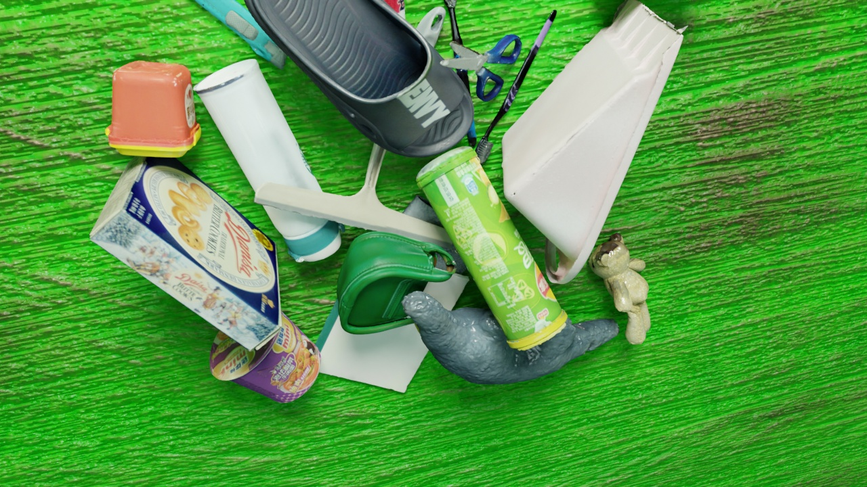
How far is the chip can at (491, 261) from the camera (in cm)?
66.7
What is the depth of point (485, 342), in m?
0.738
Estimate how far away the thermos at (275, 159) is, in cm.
66.6
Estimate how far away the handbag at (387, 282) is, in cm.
71.3
